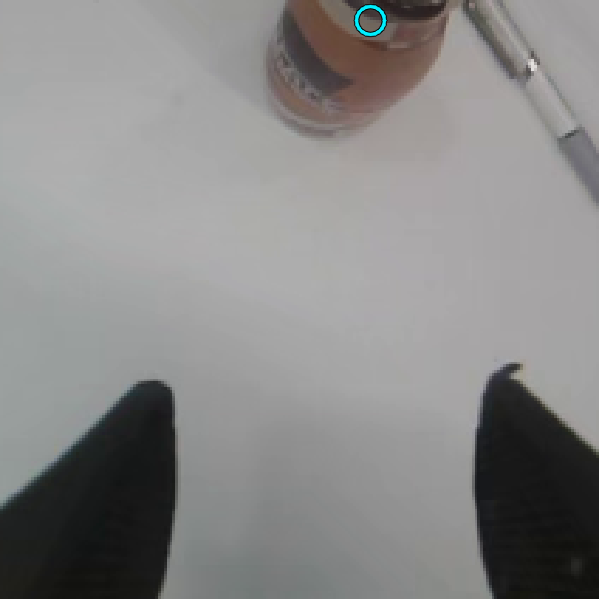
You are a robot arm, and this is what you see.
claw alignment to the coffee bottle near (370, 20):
Right: 13 millimeters and up: 45 millimeters
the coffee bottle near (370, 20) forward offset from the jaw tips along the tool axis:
142 millimeters
